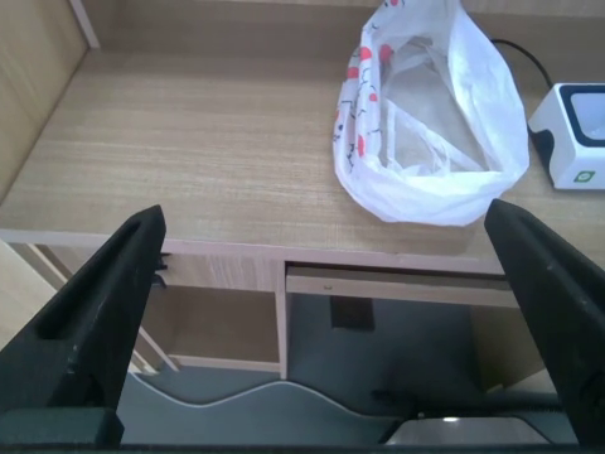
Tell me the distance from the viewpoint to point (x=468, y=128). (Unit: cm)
Roughly 51.5 cm.

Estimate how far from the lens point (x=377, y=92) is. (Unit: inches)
About 18.6 in from the camera.

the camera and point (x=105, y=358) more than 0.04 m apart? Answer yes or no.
Yes.

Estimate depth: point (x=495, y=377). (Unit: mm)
947 mm.

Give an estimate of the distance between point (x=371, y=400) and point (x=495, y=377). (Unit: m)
I'd say 0.283 m.

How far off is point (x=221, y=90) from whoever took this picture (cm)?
Somewhere near 55.0 cm.

